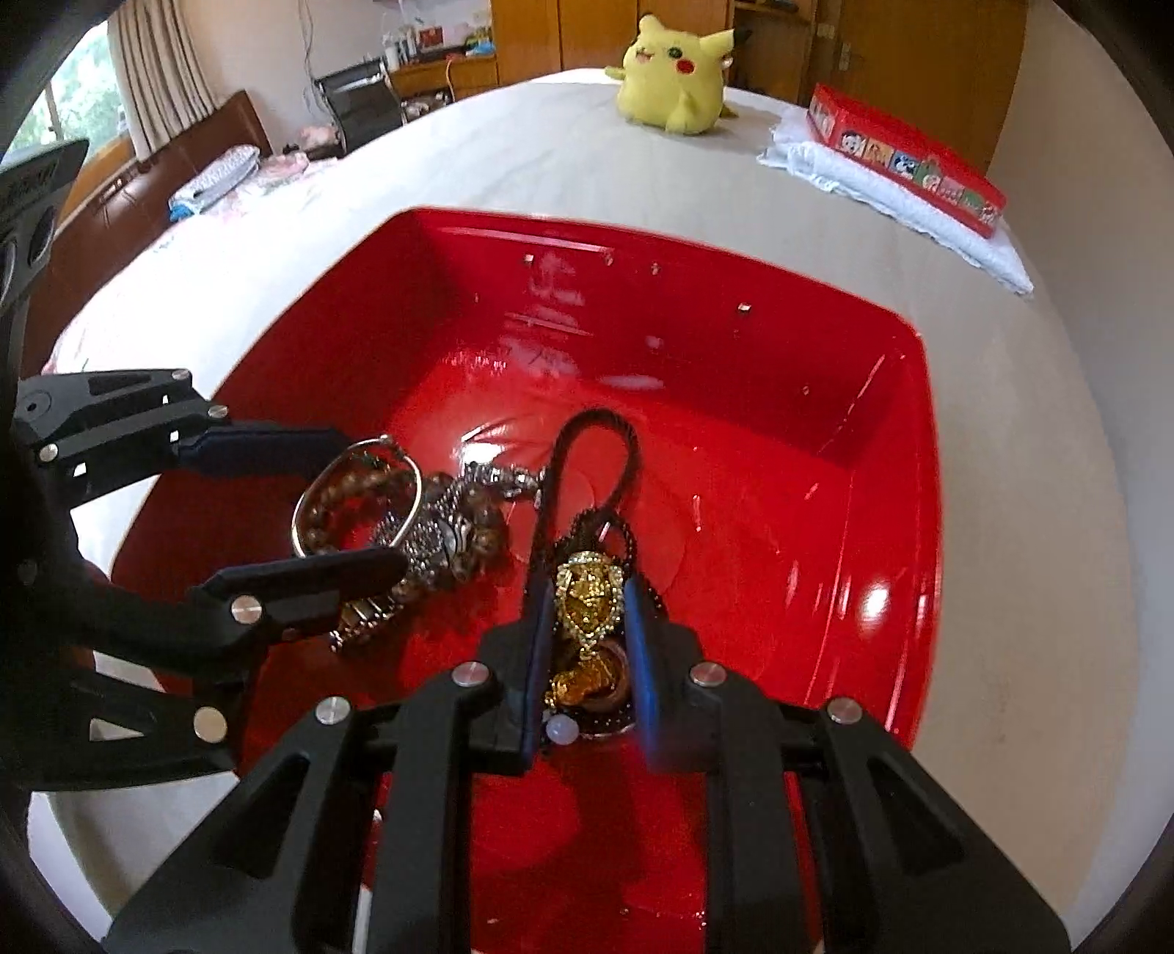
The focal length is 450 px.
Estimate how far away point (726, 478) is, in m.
0.181
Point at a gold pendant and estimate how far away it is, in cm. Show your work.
Location: (588, 584)
Endpoints: (589, 551), (589, 650)
Span in pixels = 650 - 551 = 99 px
True span ~ 2.8 cm
Depth = focal length * true span / span in pixels = 450 * 2.8 / 99 = 12.7 cm
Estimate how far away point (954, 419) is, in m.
0.197
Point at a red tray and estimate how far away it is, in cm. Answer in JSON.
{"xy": [784, 511], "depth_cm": 17.3}
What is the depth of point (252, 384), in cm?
14.6
